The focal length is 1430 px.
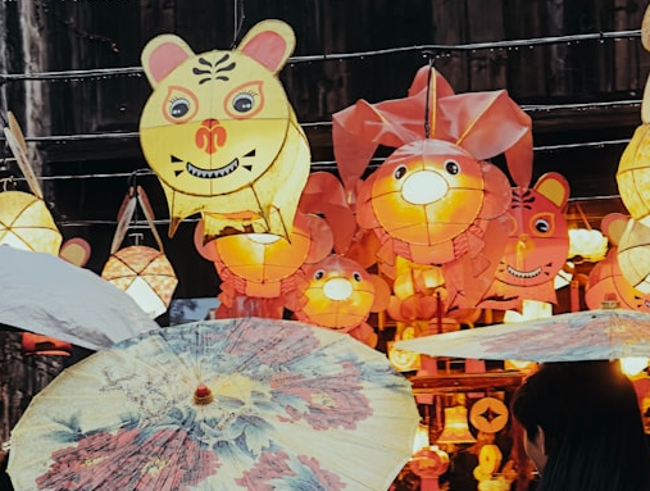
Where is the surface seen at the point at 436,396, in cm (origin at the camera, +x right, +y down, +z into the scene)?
(102, 139, 1311)

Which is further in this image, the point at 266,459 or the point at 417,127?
the point at 417,127

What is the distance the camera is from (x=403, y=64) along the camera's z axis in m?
10.2

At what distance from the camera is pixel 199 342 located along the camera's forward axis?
3.85 metres

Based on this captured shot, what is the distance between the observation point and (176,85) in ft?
20.9

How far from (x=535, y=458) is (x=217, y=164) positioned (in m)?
2.82

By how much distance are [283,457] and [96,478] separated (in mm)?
473

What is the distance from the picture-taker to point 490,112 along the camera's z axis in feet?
24.2

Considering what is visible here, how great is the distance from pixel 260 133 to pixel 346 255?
8.74 ft

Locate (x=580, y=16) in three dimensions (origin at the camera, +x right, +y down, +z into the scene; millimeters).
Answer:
(1787, -1607, 10057)

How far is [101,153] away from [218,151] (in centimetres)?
416

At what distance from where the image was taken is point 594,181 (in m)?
10.3

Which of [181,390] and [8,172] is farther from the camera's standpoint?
[8,172]

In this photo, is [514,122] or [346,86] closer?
[514,122]

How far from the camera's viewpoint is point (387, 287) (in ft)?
31.6

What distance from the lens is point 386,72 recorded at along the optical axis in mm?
10232

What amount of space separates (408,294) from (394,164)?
14.7 feet

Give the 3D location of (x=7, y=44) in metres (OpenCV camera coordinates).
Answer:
(-2.31, -1.46, 10.41)

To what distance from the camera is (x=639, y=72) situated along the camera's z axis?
10.0 m

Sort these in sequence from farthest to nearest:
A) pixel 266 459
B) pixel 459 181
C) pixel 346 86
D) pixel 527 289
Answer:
pixel 346 86, pixel 527 289, pixel 459 181, pixel 266 459

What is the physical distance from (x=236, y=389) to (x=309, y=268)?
481cm

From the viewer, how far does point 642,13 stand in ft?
33.0

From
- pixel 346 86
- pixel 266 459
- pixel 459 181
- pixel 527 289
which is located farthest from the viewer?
pixel 346 86
